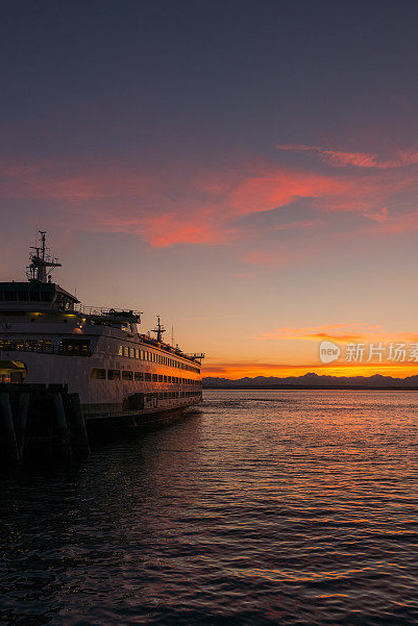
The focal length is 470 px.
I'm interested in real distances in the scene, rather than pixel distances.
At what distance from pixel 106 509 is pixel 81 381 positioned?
22830mm

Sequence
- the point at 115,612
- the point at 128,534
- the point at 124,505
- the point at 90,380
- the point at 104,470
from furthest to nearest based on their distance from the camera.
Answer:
the point at 90,380
the point at 104,470
the point at 124,505
the point at 128,534
the point at 115,612

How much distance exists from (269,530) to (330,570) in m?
4.84

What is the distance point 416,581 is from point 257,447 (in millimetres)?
36472

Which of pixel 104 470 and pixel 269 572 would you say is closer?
pixel 269 572

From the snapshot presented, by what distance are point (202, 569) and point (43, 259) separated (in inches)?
2236

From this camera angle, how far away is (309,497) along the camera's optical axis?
87.4ft

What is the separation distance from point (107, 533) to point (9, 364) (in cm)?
2912

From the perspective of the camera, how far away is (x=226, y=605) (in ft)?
40.4

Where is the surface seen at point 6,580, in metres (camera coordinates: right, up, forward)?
(-6.20, -8.23, 13.87)

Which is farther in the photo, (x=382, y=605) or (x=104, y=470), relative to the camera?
(x=104, y=470)

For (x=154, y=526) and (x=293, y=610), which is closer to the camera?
(x=293, y=610)

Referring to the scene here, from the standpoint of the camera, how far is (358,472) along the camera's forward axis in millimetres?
35950

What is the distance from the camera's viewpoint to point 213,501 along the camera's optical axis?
25.0 meters

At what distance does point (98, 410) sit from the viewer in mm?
46268

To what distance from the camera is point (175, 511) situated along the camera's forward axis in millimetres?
22684

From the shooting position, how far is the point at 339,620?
11583 millimetres

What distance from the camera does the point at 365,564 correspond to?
15.8 meters

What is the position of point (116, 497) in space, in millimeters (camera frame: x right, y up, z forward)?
(-5129, -10231, 25393)

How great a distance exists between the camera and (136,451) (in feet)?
144

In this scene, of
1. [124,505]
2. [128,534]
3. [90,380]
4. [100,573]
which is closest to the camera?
[100,573]

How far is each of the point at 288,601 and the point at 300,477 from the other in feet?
69.1

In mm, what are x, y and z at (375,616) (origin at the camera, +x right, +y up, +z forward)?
(4381, -7985, 11865)
